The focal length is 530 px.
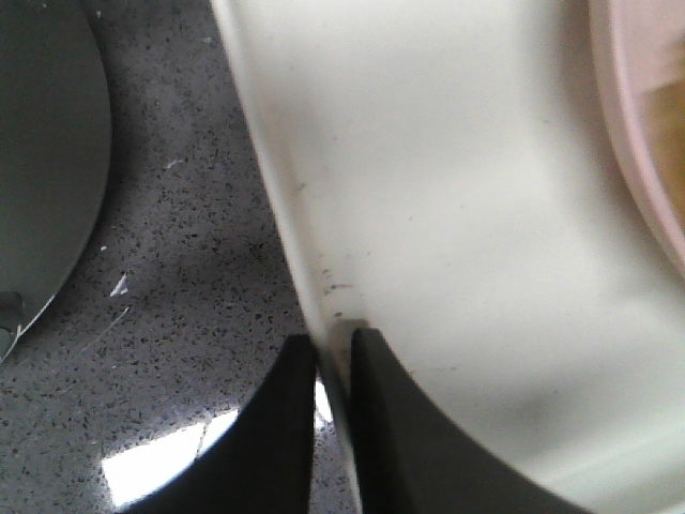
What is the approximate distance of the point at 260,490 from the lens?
61 mm

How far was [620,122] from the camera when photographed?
4.55 inches

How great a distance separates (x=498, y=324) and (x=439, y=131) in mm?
49

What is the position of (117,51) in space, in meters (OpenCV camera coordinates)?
(-0.110, -0.093, 0.270)

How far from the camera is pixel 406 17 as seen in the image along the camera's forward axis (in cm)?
11.5

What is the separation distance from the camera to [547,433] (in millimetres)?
135

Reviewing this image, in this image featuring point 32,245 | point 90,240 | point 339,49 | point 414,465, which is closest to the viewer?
point 414,465

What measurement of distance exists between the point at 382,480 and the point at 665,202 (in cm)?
9.2

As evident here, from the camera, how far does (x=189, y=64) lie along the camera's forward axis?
0.28m

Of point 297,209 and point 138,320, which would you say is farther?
point 138,320

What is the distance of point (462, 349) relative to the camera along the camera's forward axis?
0.425 feet

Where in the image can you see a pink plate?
(642, 161)

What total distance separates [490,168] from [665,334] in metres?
0.06

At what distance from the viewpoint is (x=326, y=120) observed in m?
0.12

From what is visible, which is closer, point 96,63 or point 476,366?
point 476,366

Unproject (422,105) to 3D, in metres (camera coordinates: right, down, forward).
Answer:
(0.020, -0.029, 0.118)

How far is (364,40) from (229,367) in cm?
19.1

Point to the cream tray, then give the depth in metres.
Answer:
(460, 214), 0.124 metres

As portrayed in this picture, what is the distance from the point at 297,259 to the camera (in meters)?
0.12
